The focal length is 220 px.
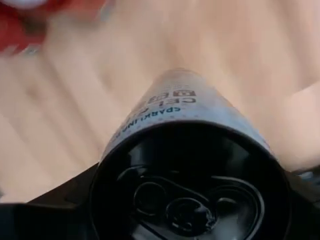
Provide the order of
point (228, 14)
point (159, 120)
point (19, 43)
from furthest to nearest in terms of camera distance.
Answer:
1. point (228, 14)
2. point (19, 43)
3. point (159, 120)

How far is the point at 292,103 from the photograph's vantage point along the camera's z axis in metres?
0.27

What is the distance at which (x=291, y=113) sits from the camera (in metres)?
0.28

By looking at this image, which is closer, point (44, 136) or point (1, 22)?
point (1, 22)

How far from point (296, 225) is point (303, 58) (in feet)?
0.84

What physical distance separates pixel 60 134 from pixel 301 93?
1.030 ft

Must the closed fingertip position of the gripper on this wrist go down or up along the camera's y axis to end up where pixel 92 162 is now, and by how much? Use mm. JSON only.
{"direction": "down", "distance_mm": 39}

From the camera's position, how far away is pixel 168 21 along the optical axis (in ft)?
0.79

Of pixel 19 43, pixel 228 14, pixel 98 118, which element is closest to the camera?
pixel 19 43

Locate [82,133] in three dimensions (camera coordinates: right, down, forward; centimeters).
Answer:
(-10.2, 1.8, 28.3)

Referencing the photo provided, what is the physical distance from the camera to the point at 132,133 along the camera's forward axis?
2.70 inches

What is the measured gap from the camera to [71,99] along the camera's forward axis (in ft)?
0.88

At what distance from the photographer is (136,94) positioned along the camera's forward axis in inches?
10.50

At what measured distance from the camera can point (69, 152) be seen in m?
0.29

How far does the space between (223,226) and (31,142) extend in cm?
28.9

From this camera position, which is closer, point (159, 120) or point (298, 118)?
point (159, 120)

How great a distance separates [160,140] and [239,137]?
0.97 inches

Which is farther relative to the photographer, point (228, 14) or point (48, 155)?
point (48, 155)

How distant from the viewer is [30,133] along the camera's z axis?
0.28 meters

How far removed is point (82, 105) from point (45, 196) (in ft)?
0.73

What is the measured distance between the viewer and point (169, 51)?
25.2 cm

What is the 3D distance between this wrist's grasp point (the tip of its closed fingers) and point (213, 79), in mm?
177

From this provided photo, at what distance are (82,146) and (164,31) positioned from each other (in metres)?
0.18

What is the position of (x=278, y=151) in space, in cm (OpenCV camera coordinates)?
(16.2, 4.3, 29.3)

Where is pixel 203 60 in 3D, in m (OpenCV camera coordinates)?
(0.052, -0.071, 0.255)

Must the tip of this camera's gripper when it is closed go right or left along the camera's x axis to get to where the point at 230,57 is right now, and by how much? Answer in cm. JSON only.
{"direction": "right", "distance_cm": 7.2}

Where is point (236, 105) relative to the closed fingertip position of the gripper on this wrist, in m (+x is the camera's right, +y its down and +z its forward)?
(0.086, -0.037, 0.163)
